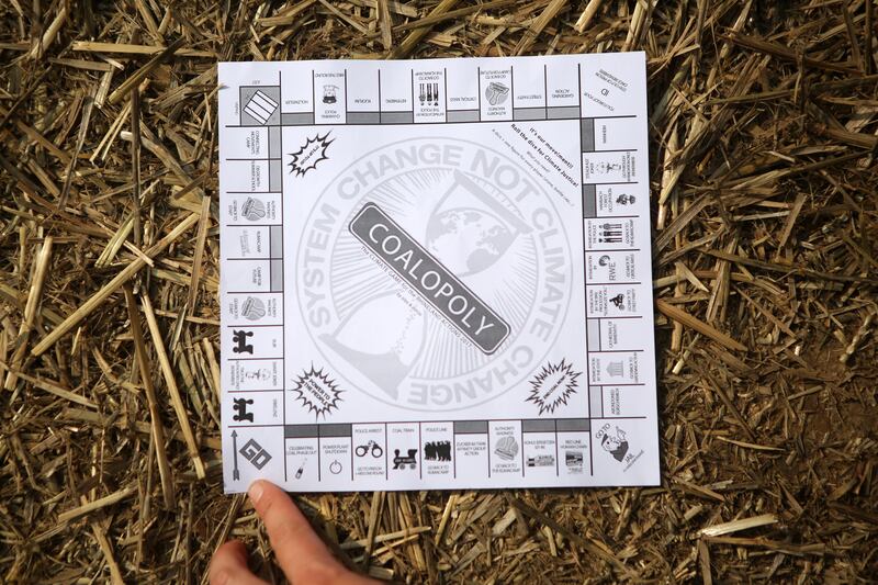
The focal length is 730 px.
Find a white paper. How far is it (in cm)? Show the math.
Location: (437, 273)
Edges: (220, 125), (657, 435)
Span in pixels = sqrt((657 - 220)**2 + (435 - 125)**2) = 536 px
Real span ~ 25.8 cm
Depth = focal length * real span / span in pixels = 730 * 25.8 / 536 = 35.1 cm
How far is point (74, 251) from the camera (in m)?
0.351
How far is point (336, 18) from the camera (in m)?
0.350
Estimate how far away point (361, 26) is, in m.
0.349
